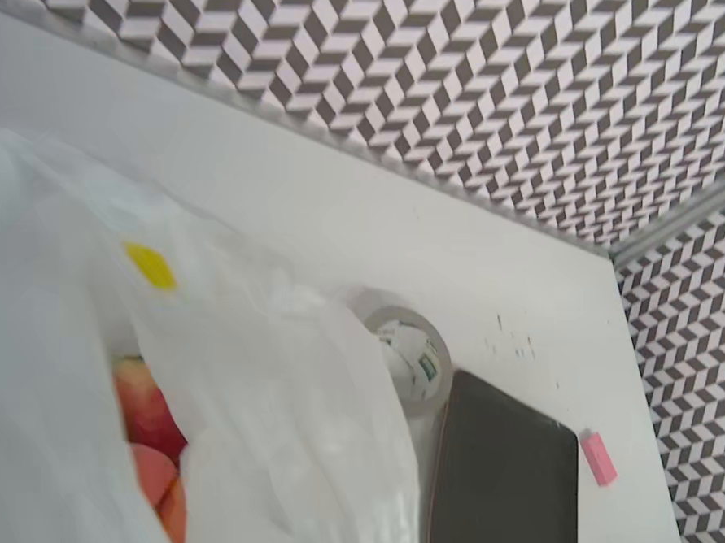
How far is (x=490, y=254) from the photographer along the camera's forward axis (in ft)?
2.532

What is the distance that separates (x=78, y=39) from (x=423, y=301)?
1.307 ft

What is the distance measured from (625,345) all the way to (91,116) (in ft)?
2.554

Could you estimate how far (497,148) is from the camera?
70.7 cm

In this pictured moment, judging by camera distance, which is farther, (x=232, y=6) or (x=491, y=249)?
(x=491, y=249)

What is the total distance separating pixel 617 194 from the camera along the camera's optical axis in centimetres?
79.7

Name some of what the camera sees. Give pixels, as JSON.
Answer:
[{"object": "fake fruits", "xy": [150, 432]}]

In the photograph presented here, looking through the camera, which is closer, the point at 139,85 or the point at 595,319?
the point at 139,85

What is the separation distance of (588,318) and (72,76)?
0.707 metres

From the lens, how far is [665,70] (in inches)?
23.97

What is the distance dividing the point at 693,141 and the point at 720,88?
0.308 feet

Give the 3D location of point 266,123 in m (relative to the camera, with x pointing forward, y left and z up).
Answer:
(0.633, 0.093, 0.143)

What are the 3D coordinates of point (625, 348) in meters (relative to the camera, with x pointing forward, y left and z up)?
(0.849, -0.444, -0.121)

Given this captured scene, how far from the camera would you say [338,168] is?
0.670 meters

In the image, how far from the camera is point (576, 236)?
880 millimetres

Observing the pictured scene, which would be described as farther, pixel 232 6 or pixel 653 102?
pixel 653 102

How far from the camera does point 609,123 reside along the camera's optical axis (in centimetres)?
67.6

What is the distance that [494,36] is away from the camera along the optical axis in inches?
22.41
